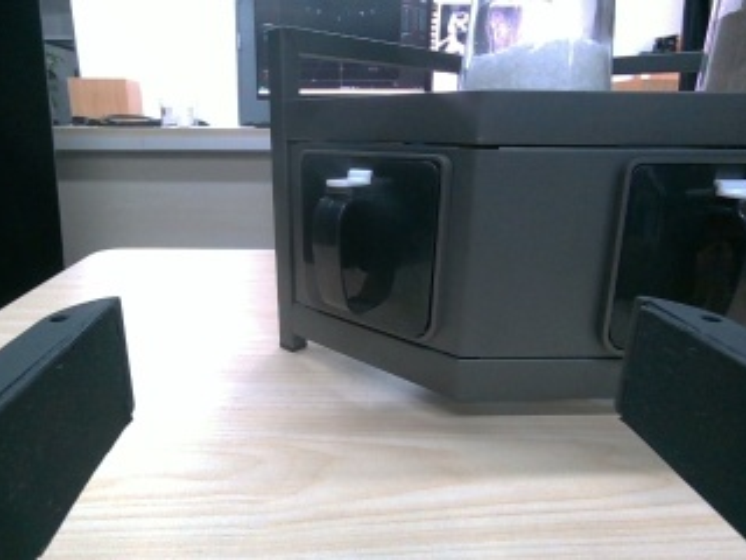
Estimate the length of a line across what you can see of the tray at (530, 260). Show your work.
Physical span ≈ 13.0 cm
Opposite edges: (515, 400), (553, 92)
Span in pixels = √((553 - 515)² + (400 - 92)²) = 310 px
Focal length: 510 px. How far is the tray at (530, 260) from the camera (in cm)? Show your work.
Distance from the camera = focal length · physical span / span in pixels = 510 · 13.0 / 310 = 21.4 cm
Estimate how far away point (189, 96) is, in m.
3.966
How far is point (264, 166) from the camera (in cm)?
159.5
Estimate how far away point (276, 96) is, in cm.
26.0
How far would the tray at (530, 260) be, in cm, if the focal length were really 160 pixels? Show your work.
Distance from the camera = focal length · physical span / span in pixels = 160 · 13.0 / 310 = 6.7 cm
